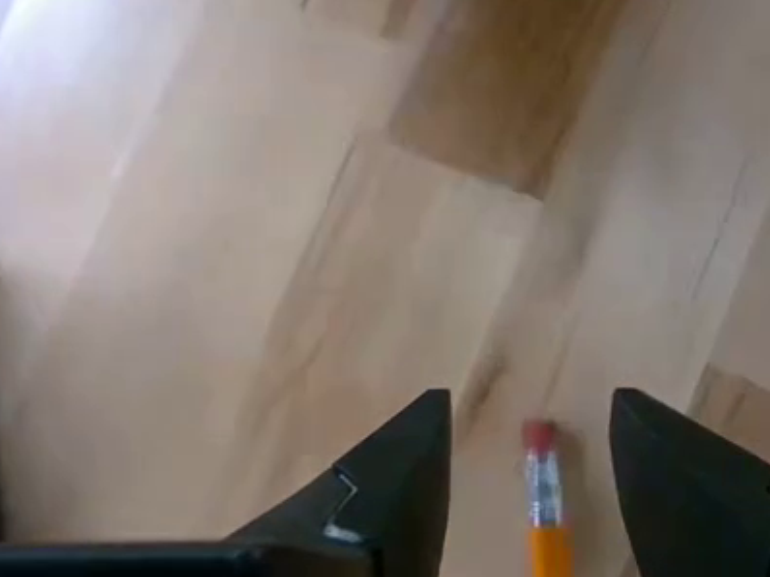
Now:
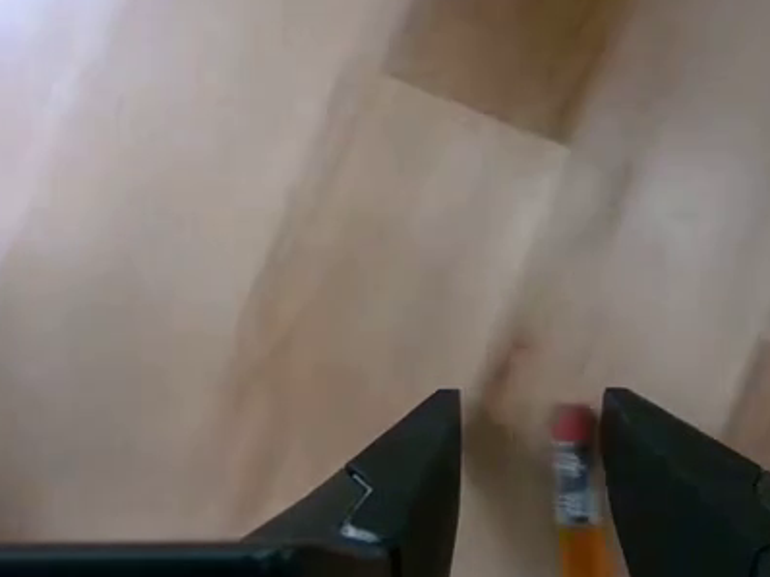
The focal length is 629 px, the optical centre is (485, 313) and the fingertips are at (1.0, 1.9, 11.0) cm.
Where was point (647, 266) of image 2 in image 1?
[608, 301]
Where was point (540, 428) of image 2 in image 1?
[516, 442]
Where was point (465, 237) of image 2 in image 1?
[454, 276]
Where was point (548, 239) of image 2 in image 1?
[523, 278]
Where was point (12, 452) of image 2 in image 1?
[72, 457]
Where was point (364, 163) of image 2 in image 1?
[369, 216]
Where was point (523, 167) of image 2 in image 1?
[503, 218]
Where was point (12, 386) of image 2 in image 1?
[74, 400]
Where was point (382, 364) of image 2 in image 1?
[383, 387]
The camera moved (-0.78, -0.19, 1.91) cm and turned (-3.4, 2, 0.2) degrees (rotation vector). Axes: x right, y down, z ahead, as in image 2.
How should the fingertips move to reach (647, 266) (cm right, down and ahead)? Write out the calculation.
In image 1: (608, 301)
Lens distortion: small
Corrected for the turn = (608, 301) rotated by (3.4, -2, -0.2) degrees = (586, 263)
Parallax in x = 586 - 647 = -61 px
Pixels from centre = 586 - 485 = 101 px
Depth = (focal length * move right - pixels from centre * move ahead) / parallax = (629 * (-0.78) - 101 * 1.91) / (-61) = (-490.62 - 192.91) / (-61) = -683.53 / (-61) = 11.2 cm
Right of the camera = (x - centre x) * depth / focal length = (647 - 485) * 11.2 / 629 = 2.9 cm
Down from the camera = (y - centre y) * depth / focal length = (266 - 313) * 11.2 / 629 = -0.8 cm
From the fingertips = (right, down, depth) - fingertips = (2.9, -0.8, 11.2) - (1.0, 1.9, 11.0) = (1.9, -2.7, 0.2) cm
Is that point where the fingertips would close? no
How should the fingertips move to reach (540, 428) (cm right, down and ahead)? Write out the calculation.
In image 1: (516, 442)
Lens distortion: small
Corrected for the turn = (516, 442) rotated by (3.4, -2, -0.2) degrees = (494, 403)
Parallax in x = 494 - 540 = -46 px
Pixels from centre = 494 - 485 = 9 px
Depth = (focal length * move right - pixels from centre * move ahead) / parallax = (629 * (-0.78) - 9 * 1.91) / (-46) = (-490.62 - 17.19) / (-46) = -507.81 / (-46) = 11.0 cm
Right of the camera = (x - centre x) * depth / focal length = (540 - 485) * 11.0 / 629 = 1.0 cm
Down from the camera = (y - centre y) * depth / focal length = (428 - 313) * 11.0 / 629 = 2.0 cm
From the fingertips = (right, down, depth) - fingertips = (1.0, 2.0, 11.0) - (1.0, 1.9, 11.0) = (0.0, 0.1, 0.0) cm
Is that point where the fingertips would close? yes
